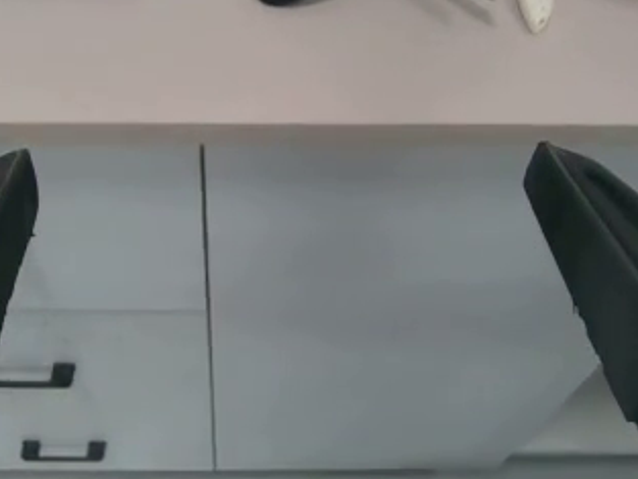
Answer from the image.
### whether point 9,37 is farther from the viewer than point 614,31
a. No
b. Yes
a

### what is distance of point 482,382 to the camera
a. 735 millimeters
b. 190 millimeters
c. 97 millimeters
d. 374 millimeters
a

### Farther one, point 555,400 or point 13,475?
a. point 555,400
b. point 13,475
b

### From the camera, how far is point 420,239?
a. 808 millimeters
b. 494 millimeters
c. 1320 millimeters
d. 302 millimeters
b

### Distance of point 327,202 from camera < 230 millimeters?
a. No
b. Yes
a

